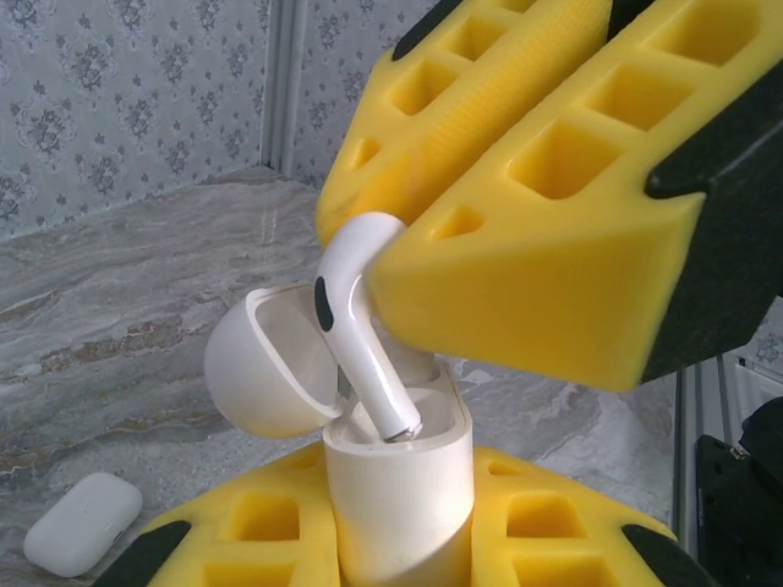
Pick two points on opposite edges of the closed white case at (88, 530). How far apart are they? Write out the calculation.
Real span ≈ 4.4 cm
Endpoints: (59, 501), (108, 550)
Span in the image = √((108 − 59)² + (550 − 501)²) = 69 px
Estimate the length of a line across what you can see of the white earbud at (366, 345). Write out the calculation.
Real span ≈ 2.9 cm
Endpoints: (355, 218), (373, 422)
Span in the image = √((373 − 355)² + (422 − 218)²) = 205 px
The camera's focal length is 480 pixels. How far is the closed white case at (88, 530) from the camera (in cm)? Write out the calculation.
Depth = focal length × real span / span in the image = 480 × 4.4 / 69 = 30.6 cm
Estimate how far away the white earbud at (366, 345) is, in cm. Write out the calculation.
Depth = focal length × real span / span in the image = 480 × 2.9 / 205 = 6.8 cm
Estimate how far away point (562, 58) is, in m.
0.076
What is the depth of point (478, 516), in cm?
6.5
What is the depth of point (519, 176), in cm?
6.2
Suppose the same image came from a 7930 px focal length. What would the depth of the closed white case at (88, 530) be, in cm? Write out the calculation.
Depth = focal length × real span / span in the image = 7930 × 4.4 / 69 = 505.7 cm
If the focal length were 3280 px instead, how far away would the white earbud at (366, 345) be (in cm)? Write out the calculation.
Depth = focal length × real span / span in the image = 3280 × 2.9 / 205 = 46.4 cm
